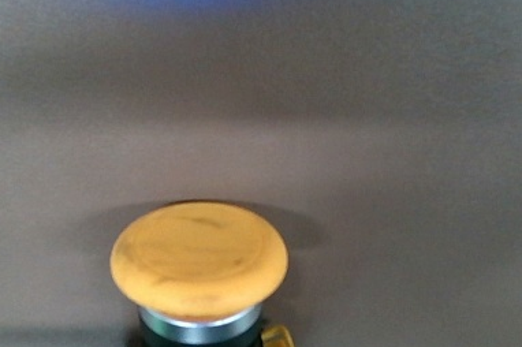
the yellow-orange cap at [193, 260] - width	38 mm
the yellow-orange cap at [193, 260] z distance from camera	112 mm
